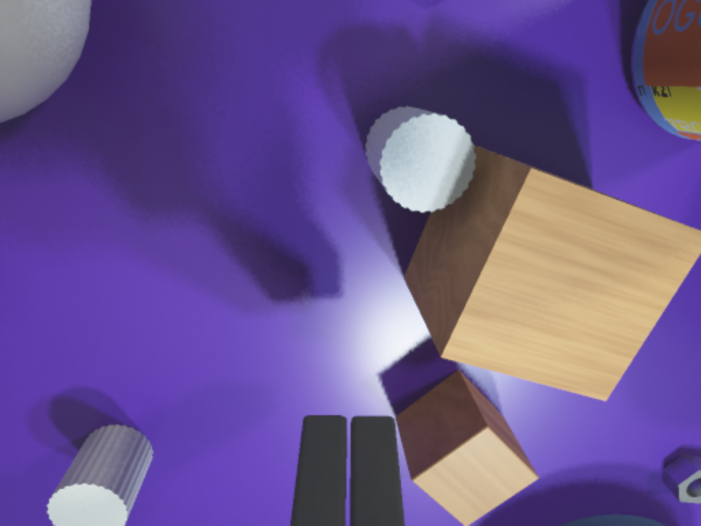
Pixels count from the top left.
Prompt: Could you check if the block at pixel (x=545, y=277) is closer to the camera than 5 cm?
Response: No

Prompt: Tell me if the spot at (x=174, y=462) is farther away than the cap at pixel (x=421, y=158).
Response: Yes

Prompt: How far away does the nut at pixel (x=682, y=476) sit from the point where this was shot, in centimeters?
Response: 18.1 cm

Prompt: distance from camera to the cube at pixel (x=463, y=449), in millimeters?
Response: 137 mm

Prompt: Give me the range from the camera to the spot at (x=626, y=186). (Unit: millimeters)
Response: 142 mm

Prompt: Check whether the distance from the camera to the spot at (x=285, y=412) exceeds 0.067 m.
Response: Yes

